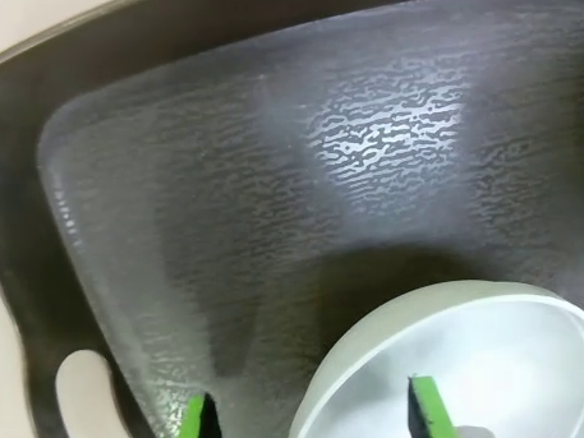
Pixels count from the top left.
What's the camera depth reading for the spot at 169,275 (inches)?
Around 5.9 inches

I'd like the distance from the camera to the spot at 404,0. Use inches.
Around 5.4 inches

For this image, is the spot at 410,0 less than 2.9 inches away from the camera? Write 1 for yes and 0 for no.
0

